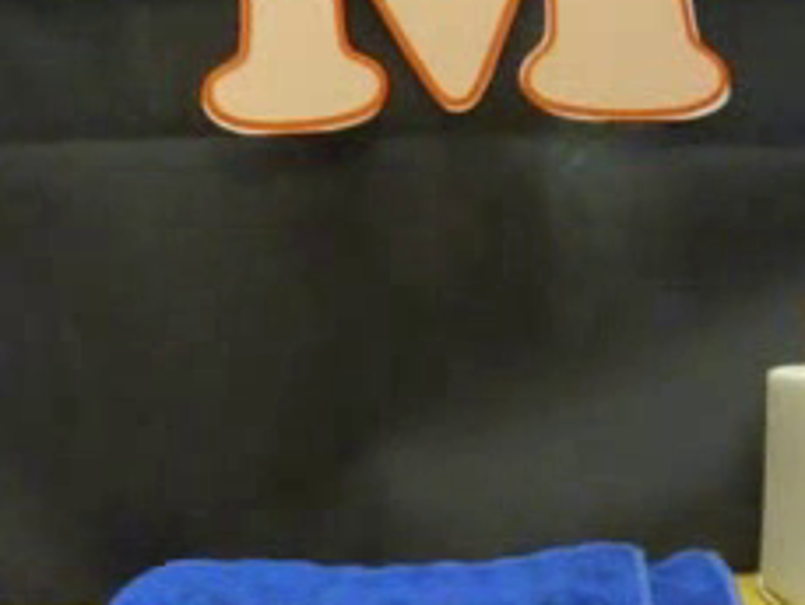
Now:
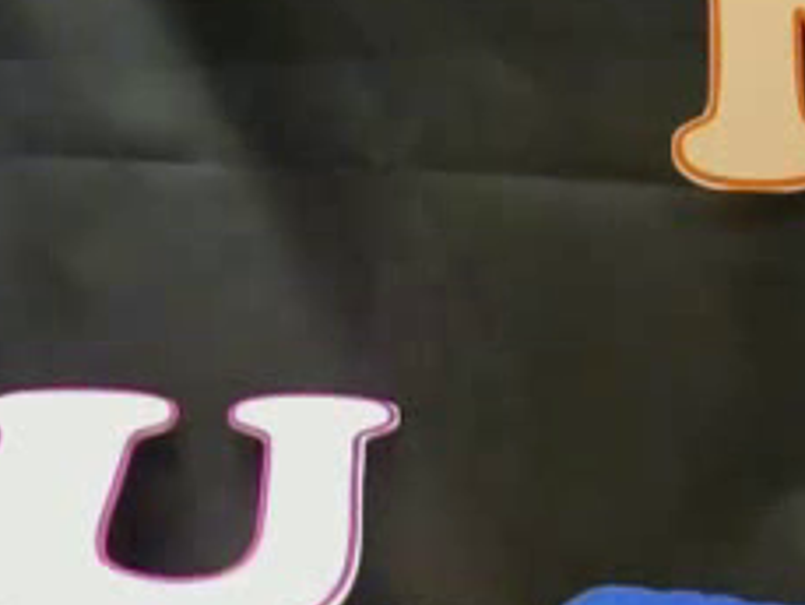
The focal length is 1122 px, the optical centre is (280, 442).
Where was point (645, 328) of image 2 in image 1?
[198, 289]
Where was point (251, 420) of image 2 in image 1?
out of view
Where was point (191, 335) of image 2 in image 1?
out of view
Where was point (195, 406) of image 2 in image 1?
out of view
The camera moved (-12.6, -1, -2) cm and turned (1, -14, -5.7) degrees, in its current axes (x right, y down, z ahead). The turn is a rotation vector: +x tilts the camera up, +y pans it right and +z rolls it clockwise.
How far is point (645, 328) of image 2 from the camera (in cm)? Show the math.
Same point in image 1: (198, 289)
Lens distortion: too large to triangulate
Depth ≈ 81.4 cm
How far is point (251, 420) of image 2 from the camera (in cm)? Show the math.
Same point in image 1: out of view, so can't triangulate
Depth ≈ 90.0 cm
